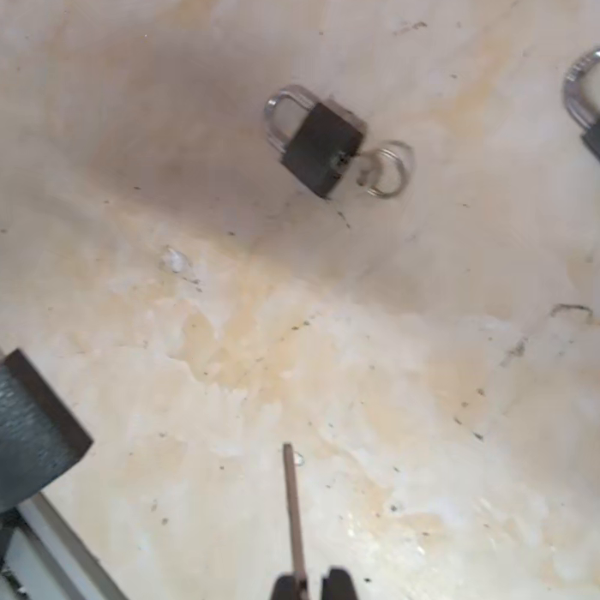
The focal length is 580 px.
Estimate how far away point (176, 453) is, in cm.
28.9
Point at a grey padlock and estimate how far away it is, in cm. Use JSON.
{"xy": [3, 437], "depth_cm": 13.2}
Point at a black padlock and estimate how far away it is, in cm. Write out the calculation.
Location: (322, 144)
Edge pixels: (309, 188), (352, 117)
Size in the image = √((352 − 309)² + (188 − 117)²) = 83 px
Real size ≈ 3.4 cm
Depth = focal length × real size ÷ size in the image = 580 × 3.4 ÷ 83 = 23.8 cm
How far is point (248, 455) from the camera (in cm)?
26.2
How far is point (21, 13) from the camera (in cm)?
49.3
